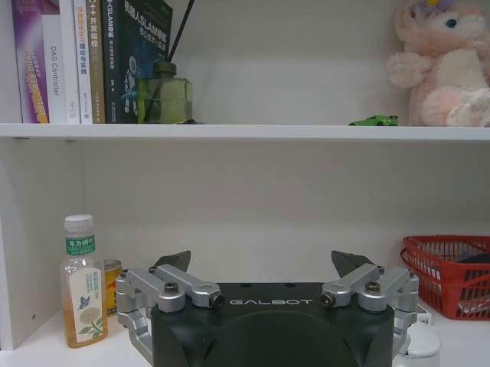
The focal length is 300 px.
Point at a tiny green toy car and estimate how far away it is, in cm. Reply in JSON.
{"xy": [380, 120], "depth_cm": 49.8}
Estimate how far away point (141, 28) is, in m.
0.53
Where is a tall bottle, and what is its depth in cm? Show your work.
Location: (82, 269)
Edges: (77, 216), (86, 345)
Size in pixels = √((86 - 77)² + (345 - 216)²) = 129 px
Actual size ≈ 20.7 cm
Distance from the camera = focal length × actual size / size in pixels = 300 × 20.7 / 129 = 48.1 cm
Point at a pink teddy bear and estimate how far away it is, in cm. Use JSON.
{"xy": [445, 60], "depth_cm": 55.7}
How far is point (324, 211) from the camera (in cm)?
69.2
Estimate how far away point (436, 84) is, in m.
0.55
